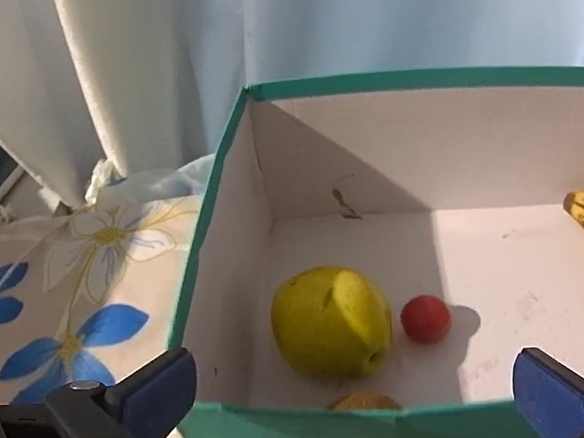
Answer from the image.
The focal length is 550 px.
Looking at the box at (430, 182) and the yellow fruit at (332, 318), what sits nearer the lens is the yellow fruit.
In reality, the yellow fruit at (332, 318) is 59 millimeters wide.
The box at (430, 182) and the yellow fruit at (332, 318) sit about 144 millimeters from each other.
